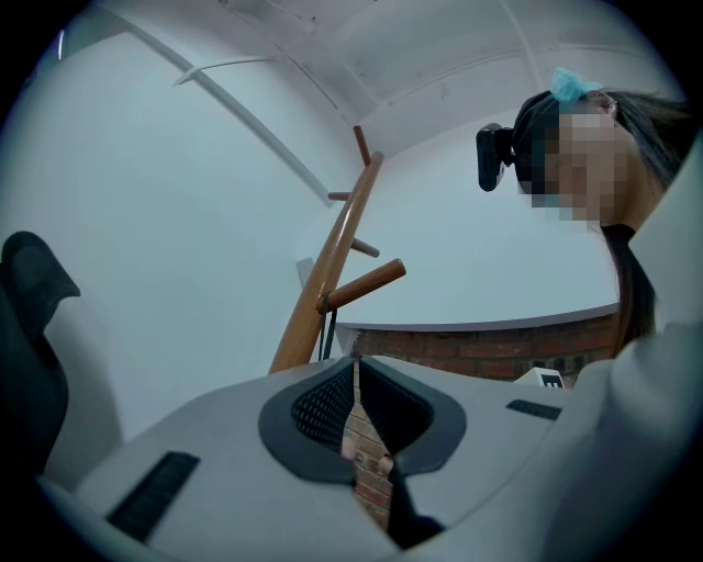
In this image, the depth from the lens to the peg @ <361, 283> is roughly 0.14 m.
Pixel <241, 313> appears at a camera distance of 0.56 m.
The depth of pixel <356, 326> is 0.69 m.
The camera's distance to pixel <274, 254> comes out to 0.70 m.
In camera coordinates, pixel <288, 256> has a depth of 0.76 m.
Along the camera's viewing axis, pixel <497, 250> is 0.42 m out.
